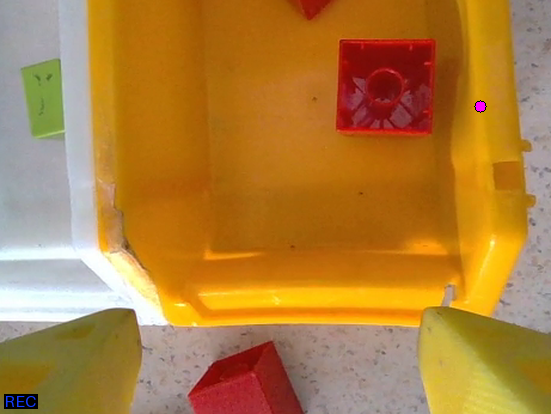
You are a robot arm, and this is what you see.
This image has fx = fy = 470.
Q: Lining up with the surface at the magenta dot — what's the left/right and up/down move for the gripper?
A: 53 mm to the right, then 30 mm up
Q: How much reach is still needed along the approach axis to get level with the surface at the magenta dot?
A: about 48 mm
